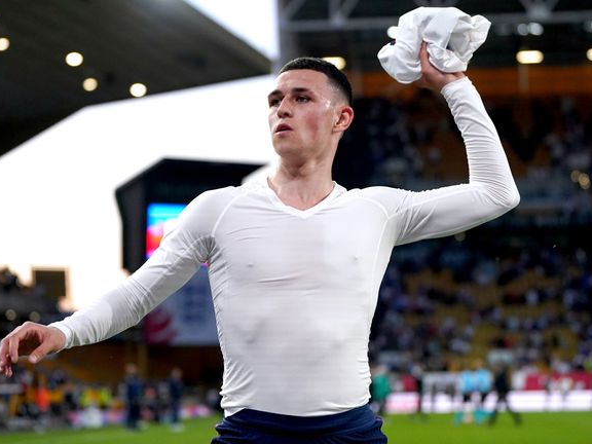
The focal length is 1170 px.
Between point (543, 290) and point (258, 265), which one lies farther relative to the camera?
point (543, 290)

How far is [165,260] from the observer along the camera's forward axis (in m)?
3.70

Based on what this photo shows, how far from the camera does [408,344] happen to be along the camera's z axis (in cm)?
4340

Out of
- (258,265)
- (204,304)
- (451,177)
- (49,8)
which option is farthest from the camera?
(451,177)

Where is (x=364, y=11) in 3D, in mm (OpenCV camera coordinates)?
(2701, -8308, 46318)

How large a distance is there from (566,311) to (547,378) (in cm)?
774

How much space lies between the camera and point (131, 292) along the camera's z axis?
3648mm

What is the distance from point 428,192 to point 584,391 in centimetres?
3543

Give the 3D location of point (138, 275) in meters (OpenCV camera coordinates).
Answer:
(-0.50, 0.17, 3.69)

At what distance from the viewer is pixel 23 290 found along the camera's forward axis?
49.2 metres

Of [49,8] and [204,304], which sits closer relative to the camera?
[49,8]

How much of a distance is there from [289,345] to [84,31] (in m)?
32.1

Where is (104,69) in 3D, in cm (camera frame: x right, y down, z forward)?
(-642, -511, 3911)

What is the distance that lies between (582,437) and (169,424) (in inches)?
587

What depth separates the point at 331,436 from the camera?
11.2ft

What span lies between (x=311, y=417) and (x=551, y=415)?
1126 inches

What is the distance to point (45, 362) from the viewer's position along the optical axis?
1927 inches

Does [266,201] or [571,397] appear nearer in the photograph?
[266,201]

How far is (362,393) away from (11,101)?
39.5m

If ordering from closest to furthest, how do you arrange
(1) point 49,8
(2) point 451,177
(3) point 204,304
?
(1) point 49,8 → (3) point 204,304 → (2) point 451,177

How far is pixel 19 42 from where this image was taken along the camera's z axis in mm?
34558

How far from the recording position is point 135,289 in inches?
144

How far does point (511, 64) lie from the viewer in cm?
5507
